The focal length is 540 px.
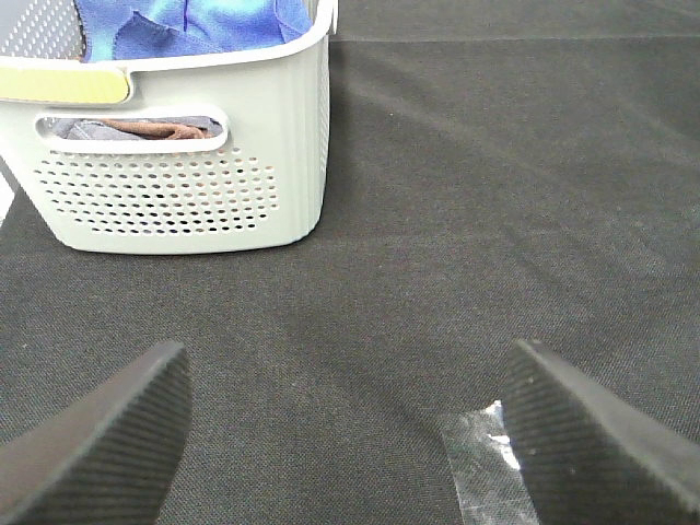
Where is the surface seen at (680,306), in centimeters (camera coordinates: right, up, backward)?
(26.2, -5.4, -42.9)

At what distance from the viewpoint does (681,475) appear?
0.230ft

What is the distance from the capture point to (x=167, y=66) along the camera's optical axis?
31.6 cm

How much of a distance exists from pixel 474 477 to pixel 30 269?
1.252 feet

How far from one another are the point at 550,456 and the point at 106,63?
0.317m

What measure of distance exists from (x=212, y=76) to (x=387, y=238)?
214 millimetres

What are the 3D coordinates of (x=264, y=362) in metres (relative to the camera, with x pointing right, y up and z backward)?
(-0.062, -0.091, -0.397)

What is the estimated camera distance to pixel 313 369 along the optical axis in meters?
0.393

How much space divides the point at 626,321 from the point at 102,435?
1.393ft

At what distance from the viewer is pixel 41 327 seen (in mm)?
417

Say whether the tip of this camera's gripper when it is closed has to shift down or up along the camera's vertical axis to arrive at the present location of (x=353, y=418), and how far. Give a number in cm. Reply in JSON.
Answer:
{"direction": "down", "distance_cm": 9.1}

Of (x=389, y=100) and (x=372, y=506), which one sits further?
(x=389, y=100)

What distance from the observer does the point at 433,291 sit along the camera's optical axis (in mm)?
439

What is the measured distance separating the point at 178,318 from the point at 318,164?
0.540ft

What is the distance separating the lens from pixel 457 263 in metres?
0.459

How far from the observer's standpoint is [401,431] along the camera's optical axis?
363 mm

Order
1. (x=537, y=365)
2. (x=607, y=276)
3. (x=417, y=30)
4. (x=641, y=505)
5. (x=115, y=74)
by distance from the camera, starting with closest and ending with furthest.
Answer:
1. (x=641, y=505)
2. (x=537, y=365)
3. (x=115, y=74)
4. (x=607, y=276)
5. (x=417, y=30)

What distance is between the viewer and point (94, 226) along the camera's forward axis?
430mm

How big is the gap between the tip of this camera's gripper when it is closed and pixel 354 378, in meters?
0.277

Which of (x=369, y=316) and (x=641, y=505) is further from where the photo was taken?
(x=369, y=316)

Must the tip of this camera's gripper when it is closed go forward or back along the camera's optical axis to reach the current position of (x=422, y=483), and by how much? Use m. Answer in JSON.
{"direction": "forward", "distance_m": 0.220}

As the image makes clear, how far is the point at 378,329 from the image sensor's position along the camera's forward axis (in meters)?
0.415

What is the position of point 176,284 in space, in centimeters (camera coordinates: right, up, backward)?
(-14.0, -3.8, -44.3)

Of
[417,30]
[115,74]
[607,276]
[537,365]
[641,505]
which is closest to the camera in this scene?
[641,505]

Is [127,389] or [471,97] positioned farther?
[471,97]

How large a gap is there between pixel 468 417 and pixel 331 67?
448 mm

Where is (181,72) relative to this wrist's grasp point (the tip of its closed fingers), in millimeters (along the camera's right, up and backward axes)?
(-98, 130, -200)
